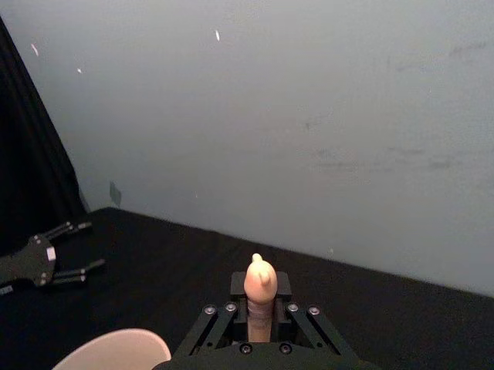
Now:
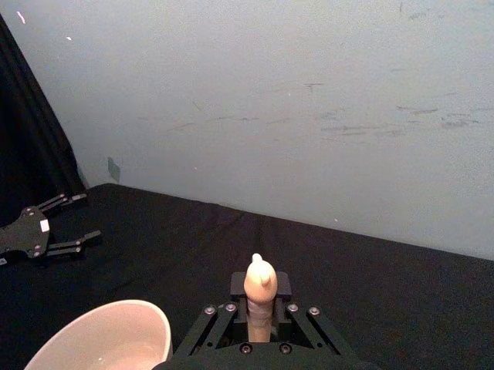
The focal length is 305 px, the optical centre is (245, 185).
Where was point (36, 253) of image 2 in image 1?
[42, 282]
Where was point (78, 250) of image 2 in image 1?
[83, 278]
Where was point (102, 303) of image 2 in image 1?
[104, 332]
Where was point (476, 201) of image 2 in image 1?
[464, 237]
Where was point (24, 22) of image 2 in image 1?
[37, 54]
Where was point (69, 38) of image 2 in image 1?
[79, 70]
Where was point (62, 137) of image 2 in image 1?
[66, 161]
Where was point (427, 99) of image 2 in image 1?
[415, 142]
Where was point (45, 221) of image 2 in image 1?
[52, 249]
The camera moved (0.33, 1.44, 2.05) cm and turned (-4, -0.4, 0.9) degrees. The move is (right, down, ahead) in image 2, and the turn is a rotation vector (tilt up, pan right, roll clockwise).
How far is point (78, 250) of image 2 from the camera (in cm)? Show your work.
Match in image 1: (83, 278)
Lens distortion: small
Without the rotation = (83, 278) rotated by (4, 0.4, -0.9) degrees = (90, 257)
Parallax in x = 90 - 78 = 12 px
Pixels from centre = 90 - 245 = -155 px
Depth = (focal length * move right - pixels from centre * move ahead) / parallax = (305 * 0.33 - (-155) * 2.05) / 12 = (100.65 - (-317.75)) / 12 = 418.4 / 12 = 34.9 cm
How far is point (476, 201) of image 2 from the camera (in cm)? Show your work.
Match in image 1: (464, 237)
Lens distortion: small
Without the rotation = (464, 237) rotated by (4, 0.4, -0.9) degrees = (466, 212)
Parallax in y = 212 - 201 = 11 px
Pixels from centre = 212 - 185 = 27 px
Depth = (focal length * move down - pixels from centre * move ahead) / parallax = (305 * 1.44 - 27 * 2.05) / 11 = (439.2 - 55.35) / 11 = 383.85 / 11 = 34.9 cm
